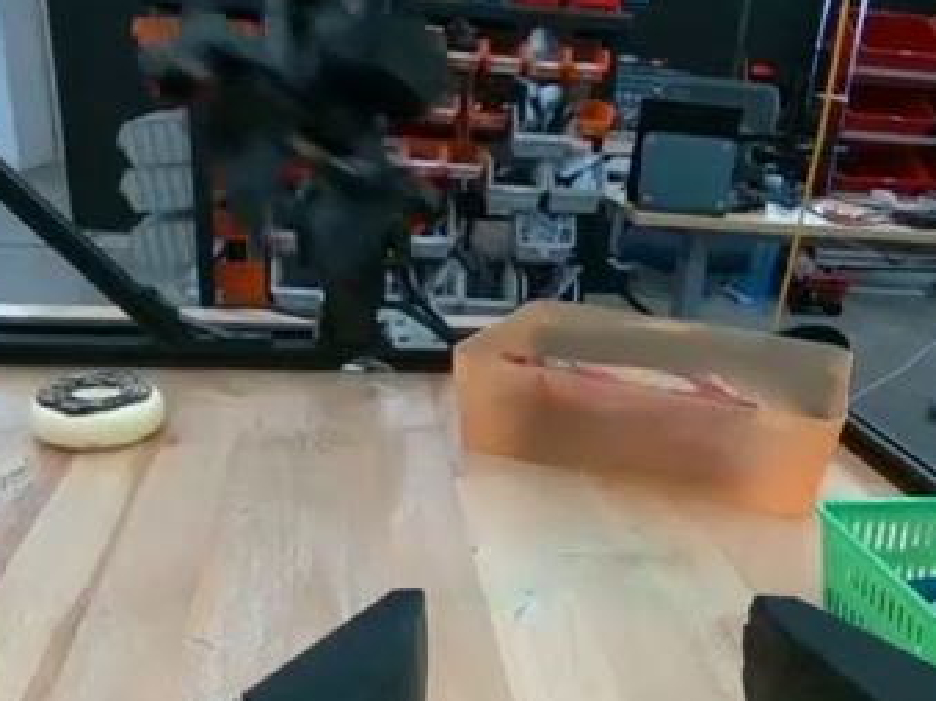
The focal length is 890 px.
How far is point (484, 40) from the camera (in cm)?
227.9
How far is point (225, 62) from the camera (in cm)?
42.8
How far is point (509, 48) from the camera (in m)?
2.27
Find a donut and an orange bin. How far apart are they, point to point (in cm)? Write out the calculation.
Donut: pixel (100, 407), depth ≈ 58.6 cm
Orange bin: pixel (733, 451), depth ≈ 55.7 cm
Gap across the image ≈ 41.0 cm
Depth gap = 58.6 - 55.7 = 2.9 cm
Total distance = √(gap across the image² + depth gap²) = √(41.0² + 2.9²) = 41.1 cm
